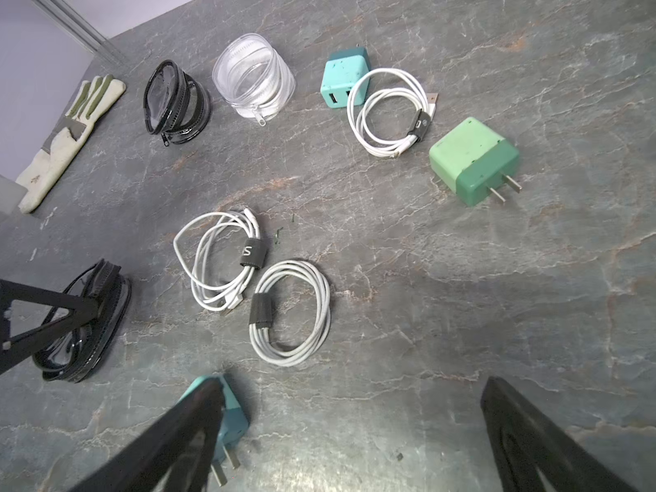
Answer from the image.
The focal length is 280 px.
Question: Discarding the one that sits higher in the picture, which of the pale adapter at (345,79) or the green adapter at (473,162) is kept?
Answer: the green adapter

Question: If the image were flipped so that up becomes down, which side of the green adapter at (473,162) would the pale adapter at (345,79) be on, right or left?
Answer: left

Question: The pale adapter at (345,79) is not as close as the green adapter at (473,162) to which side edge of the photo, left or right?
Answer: right

